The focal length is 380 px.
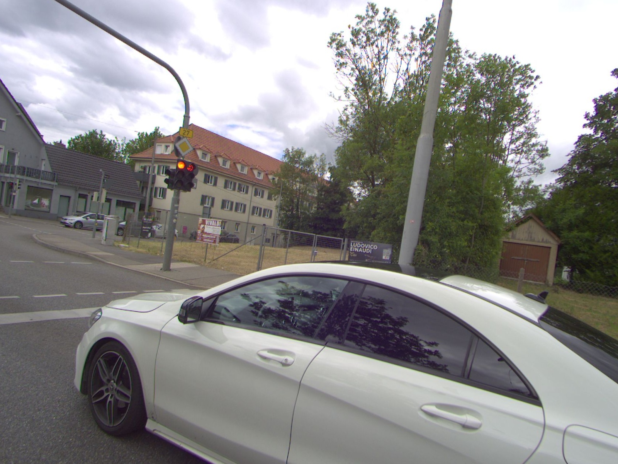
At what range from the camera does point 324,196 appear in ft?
154

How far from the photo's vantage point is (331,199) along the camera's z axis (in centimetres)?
4567

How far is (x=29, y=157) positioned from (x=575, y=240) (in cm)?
4659

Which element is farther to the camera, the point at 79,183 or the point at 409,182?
the point at 79,183

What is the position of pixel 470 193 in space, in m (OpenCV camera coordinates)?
(5.12, -1.17, 11.98)

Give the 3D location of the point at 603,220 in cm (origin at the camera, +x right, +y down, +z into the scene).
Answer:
(1516, -55, 1919)

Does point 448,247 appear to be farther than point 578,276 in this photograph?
No

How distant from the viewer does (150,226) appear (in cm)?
1606

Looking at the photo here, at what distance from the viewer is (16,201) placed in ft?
115

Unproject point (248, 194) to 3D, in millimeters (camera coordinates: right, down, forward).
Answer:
(-9359, -5612, 60272)

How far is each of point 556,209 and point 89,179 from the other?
42.0 meters

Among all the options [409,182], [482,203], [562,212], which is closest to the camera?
[409,182]

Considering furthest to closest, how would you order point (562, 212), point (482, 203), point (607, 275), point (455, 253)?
point (562, 212)
point (607, 275)
point (482, 203)
point (455, 253)

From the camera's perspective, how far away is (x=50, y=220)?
37.4 m

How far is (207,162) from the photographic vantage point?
53.2 meters

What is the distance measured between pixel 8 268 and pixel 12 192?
96.8 ft

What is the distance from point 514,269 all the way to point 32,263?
73.2 ft

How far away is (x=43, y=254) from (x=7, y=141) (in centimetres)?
3338

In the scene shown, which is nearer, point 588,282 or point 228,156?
point 588,282

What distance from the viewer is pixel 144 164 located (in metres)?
53.0

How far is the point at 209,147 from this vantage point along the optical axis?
55913 millimetres

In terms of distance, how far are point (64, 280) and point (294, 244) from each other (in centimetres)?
3553

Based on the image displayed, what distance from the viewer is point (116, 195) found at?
42252 millimetres
